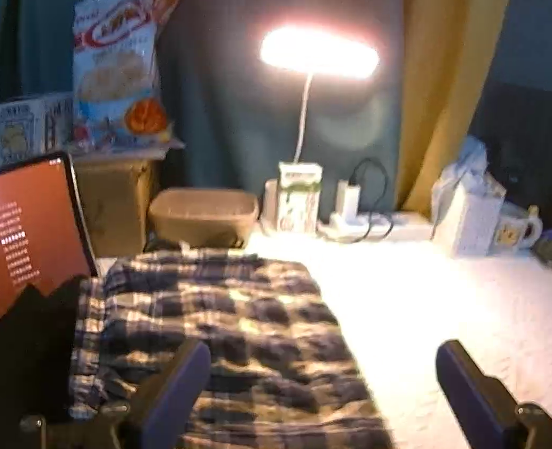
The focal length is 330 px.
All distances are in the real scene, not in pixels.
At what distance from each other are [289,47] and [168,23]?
0.259 m

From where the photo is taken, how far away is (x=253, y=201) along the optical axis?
0.514 m

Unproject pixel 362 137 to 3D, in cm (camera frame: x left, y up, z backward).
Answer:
(-13.4, 14.0, -49.6)

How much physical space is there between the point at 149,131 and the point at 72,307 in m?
0.285

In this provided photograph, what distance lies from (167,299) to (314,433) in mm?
154

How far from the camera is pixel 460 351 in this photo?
0.086 meters

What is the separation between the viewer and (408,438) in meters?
0.208

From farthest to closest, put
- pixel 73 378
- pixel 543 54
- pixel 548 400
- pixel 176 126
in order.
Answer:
pixel 543 54, pixel 176 126, pixel 548 400, pixel 73 378

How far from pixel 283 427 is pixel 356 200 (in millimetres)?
421

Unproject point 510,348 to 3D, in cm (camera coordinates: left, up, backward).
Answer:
(-27.5, -14.3, -29.3)

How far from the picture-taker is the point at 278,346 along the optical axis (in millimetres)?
241

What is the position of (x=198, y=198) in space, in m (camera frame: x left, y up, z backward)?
(0.122, 0.043, -0.508)

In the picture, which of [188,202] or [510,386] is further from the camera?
[188,202]

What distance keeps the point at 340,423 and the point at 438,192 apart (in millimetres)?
446

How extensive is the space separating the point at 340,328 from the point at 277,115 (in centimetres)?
34.9

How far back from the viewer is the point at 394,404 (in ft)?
0.794

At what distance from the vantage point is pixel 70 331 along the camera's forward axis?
24.7cm

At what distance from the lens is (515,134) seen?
729mm

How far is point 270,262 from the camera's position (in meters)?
0.344

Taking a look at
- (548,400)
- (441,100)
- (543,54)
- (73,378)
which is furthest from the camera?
(543,54)

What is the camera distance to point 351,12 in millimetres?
384

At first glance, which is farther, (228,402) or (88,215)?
(88,215)
